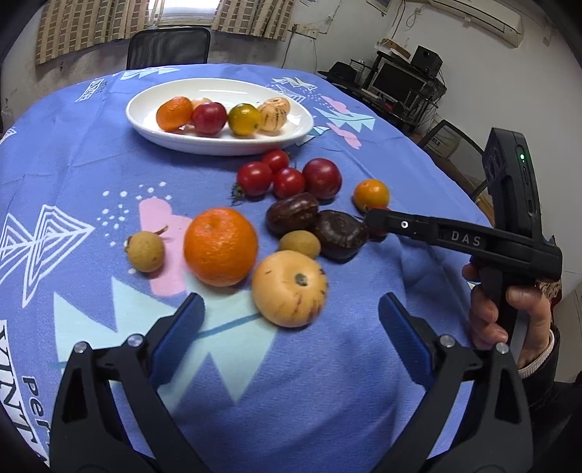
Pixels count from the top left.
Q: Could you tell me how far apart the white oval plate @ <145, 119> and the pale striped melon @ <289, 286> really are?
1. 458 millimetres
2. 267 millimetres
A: 2. 267 millimetres
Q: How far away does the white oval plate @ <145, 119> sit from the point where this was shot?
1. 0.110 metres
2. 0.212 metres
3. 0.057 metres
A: 2. 0.212 metres
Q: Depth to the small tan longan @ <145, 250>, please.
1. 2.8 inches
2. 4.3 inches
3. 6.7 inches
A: 2. 4.3 inches
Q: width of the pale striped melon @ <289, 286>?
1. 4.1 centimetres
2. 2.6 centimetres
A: 1. 4.1 centimetres
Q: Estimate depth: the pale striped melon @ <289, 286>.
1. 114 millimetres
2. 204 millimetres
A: 1. 114 millimetres
